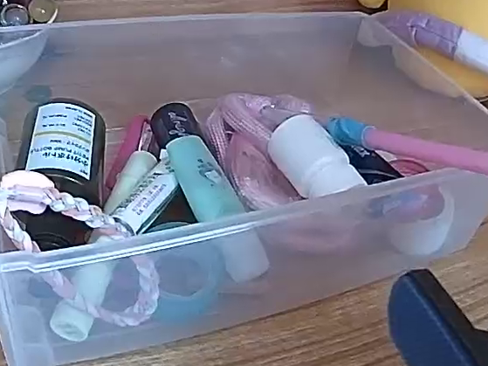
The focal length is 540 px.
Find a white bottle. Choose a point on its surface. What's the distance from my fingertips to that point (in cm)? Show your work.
Where the fingertips would meet: at (178, 267), depth ≈ 13.1 cm
White bottle: at (314, 156), depth ≈ 24.0 cm
Ahead = object depth - fingertip depth = 24.0 - 13.1 = 10.9 cm
Right of the fingertips ≈ 6.2 cm
Down from the fingertips ≈ -2.1 cm
Straight-line distance = √(ahead² + right² + down²) = √(10.9² + 6.2² + (-2.1)²) = 12.7 cm
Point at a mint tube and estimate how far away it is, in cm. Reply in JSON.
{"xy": [209, 187], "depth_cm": 23.9}
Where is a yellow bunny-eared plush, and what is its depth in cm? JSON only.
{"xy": [471, 17], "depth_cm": 34.9}
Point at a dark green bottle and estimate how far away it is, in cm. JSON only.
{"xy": [63, 143], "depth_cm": 23.1}
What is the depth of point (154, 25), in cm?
29.8
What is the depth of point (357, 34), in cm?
35.4
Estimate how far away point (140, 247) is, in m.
0.162
